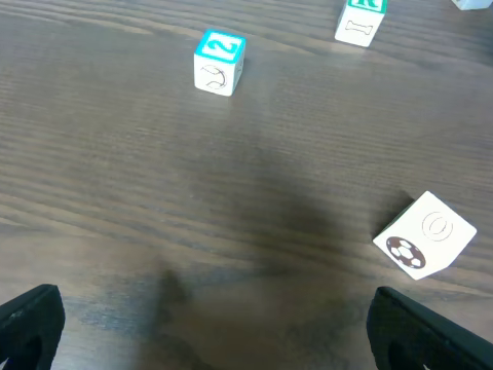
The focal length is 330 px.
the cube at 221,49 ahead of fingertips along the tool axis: 17.2 centimetres
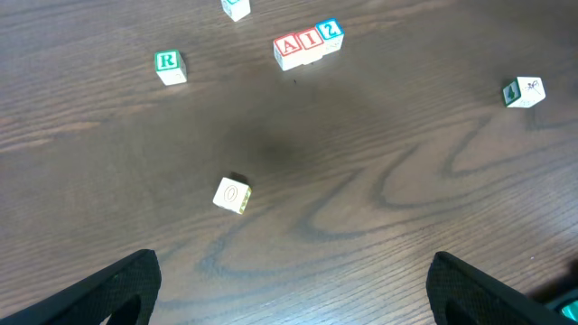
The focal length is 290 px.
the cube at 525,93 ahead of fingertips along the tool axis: 29.4 centimetres
